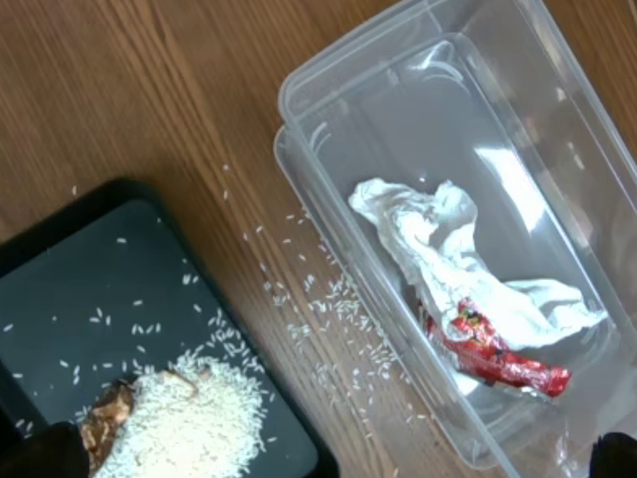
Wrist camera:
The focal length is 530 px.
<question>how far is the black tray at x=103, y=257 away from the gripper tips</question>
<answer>0.337 m</answer>
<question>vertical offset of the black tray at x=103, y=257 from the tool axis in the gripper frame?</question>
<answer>down by 0.090 m</answer>
